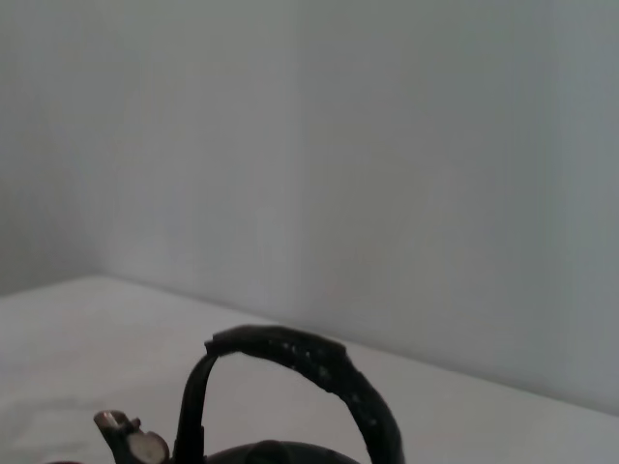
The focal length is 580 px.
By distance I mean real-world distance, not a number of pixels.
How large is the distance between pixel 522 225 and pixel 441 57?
16.1 centimetres

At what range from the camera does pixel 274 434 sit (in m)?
0.46

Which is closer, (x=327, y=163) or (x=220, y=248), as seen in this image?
(x=327, y=163)

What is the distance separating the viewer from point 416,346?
0.60 metres

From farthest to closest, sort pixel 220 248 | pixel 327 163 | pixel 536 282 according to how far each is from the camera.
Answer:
pixel 220 248, pixel 327 163, pixel 536 282

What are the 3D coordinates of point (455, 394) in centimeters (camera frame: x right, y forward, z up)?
(12.1, 51.5, -14.1)

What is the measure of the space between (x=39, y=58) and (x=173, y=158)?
32.3cm

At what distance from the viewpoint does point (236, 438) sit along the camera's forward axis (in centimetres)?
45.6

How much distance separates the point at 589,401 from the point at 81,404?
0.43 meters

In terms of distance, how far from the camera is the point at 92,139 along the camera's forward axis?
87.8 centimetres

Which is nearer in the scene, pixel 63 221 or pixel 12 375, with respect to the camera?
pixel 12 375

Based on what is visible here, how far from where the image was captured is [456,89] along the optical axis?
50.9cm

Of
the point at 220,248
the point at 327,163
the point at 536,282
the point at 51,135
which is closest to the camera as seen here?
the point at 536,282

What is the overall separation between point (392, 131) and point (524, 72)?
0.449 ft

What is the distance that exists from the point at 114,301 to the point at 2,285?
55.2 centimetres

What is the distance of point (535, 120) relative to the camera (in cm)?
46.9

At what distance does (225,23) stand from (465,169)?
12.70 inches

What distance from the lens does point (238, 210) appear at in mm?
726

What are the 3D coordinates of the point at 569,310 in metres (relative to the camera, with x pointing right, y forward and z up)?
(0.209, 0.487, -0.064)

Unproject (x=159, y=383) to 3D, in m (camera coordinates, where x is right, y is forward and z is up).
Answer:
(-0.149, 0.558, -0.142)

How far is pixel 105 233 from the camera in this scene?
930 millimetres

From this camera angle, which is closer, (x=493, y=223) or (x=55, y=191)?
(x=493, y=223)

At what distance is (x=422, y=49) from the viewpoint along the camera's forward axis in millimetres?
521
